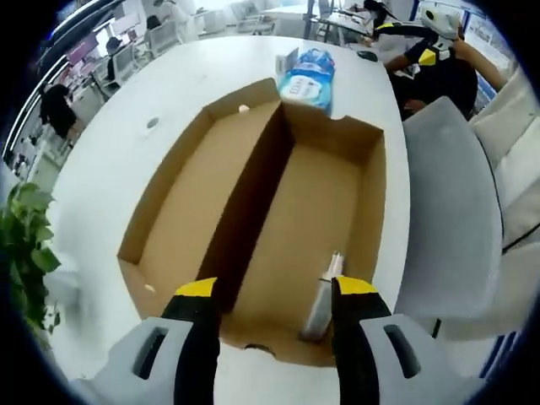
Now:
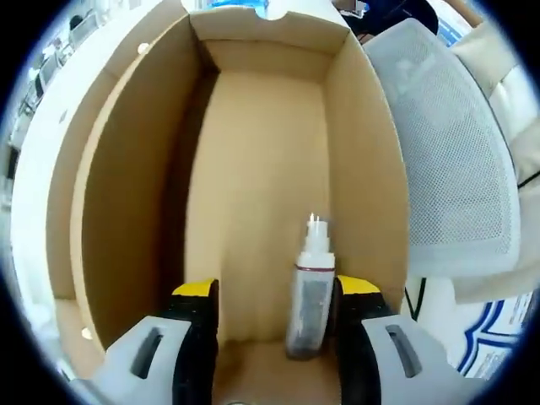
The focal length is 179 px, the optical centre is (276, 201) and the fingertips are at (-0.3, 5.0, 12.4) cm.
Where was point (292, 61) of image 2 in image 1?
[343, 147]
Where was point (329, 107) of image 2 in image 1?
[361, 185]
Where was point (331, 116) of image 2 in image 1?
[360, 191]
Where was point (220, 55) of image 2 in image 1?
[297, 131]
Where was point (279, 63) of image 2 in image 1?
[335, 147]
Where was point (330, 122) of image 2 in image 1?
[359, 195]
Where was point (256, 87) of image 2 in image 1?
[318, 160]
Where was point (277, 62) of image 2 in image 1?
[334, 145]
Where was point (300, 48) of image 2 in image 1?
[350, 139]
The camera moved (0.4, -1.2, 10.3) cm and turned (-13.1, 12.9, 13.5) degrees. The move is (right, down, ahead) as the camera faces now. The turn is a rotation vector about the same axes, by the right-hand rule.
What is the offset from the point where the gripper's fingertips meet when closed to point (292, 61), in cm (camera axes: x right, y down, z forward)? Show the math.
Same point in image 1: (343, 147)
Lens distortion: too large to triangulate
Depth ≈ 15.0 cm
Right of the camera ≈ 1.7 cm
Down from the camera ≈ -15.2 cm
Offset = (right, down, depth) − fingertips = (1.7, -15.2, 15.0) − (-0.3, 5.0, 12.4) = (2.0, -20.2, 2.6) cm
Between the fingers? no
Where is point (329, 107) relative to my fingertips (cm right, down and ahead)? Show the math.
Same point in image 1: (361, 185)
Lens distortion: too large to triangulate
Depth ≈ 16.2 cm
Right of the camera ≈ 5.5 cm
Down from the camera ≈ -9.7 cm
Offset = (right, down, depth) − fingertips = (5.5, -9.7, 16.2) − (-0.3, 5.0, 12.4) = (5.8, -14.7, 3.8) cm
Between the fingers? no
